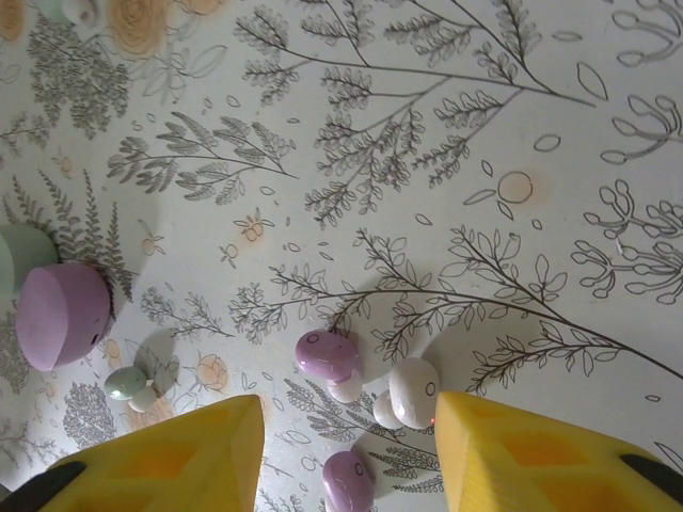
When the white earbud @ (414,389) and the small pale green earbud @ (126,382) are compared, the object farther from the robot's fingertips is the small pale green earbud.
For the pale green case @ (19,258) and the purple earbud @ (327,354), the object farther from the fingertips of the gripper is the pale green case.
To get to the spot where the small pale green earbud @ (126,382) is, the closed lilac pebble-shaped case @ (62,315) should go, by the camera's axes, 0.026 m right, 0.033 m down and 0.007 m forward.
